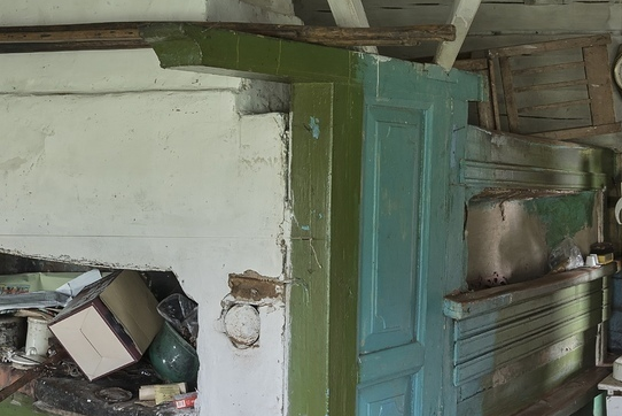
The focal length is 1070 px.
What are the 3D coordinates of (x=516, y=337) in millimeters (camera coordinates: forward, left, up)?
(4274, -831, -521)

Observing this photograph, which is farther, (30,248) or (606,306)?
(606,306)

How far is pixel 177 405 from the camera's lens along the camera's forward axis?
3458mm

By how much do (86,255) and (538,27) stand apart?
8.92 feet

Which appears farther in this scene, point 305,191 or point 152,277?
point 152,277

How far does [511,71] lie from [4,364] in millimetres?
2598

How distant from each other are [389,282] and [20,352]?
154cm

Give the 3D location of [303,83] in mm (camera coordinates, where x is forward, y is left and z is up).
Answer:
(3086, 20, 352)

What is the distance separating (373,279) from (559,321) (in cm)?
172

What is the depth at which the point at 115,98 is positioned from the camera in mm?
3499

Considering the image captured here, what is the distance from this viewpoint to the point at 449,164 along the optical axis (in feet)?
11.9

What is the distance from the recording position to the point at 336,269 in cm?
307

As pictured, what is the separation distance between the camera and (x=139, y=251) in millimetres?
3452

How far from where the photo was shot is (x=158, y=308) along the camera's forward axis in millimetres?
3664

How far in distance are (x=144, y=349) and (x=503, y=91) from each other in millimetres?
2052

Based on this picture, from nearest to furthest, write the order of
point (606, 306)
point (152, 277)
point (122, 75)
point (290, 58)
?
point (290, 58) → point (122, 75) → point (152, 277) → point (606, 306)

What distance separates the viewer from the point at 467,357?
383 cm

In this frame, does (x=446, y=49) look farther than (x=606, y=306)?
No

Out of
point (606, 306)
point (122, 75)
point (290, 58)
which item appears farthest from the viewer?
point (606, 306)

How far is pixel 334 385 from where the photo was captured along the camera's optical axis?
3.07 meters

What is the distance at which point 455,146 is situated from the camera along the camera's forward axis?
12.1 ft

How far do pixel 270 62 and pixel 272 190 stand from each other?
0.45 m

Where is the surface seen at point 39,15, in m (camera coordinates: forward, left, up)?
(3.75, 0.93, 0.65)
